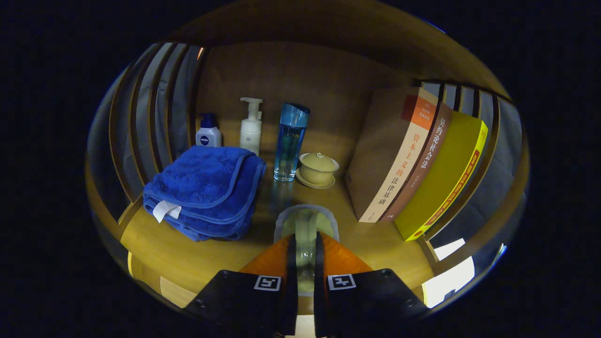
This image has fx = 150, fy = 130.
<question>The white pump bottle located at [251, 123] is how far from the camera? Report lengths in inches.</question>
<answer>10.9 inches.</answer>
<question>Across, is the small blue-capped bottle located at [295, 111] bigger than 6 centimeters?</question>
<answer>No.</answer>
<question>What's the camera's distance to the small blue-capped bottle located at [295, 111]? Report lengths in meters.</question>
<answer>0.242 meters.</answer>
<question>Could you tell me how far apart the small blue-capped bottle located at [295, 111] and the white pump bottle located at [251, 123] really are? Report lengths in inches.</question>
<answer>3.8 inches.</answer>
